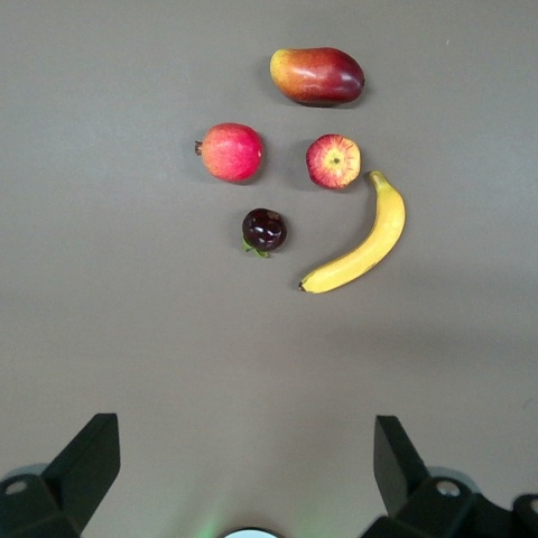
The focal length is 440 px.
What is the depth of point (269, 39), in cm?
58.1
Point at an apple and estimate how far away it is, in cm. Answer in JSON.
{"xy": [333, 154], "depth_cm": 54.0}
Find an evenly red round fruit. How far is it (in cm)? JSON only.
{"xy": [231, 148], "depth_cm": 54.1}
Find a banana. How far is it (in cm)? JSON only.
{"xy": [353, 263], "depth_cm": 58.7}
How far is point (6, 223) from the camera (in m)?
0.645
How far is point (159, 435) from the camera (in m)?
0.692
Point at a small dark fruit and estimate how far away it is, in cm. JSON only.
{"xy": [263, 226], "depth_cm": 57.2}
